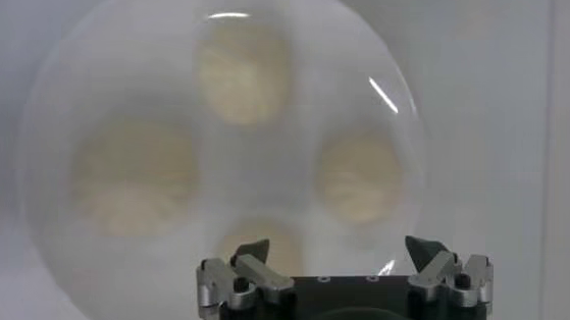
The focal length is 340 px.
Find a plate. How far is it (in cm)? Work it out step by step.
Location: (263, 143)
Edge pixels: (31, 224), (397, 67)
Span in the image = √((397 − 31)² + (224 − 67)²) = 398 px
Actual span ≈ 30.6 cm
Depth = focal length × actual span ÷ span in the image = 340 × 30.6 ÷ 398 = 26.1 cm
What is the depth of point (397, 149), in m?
0.32
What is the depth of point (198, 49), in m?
0.26
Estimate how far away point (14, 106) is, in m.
0.23
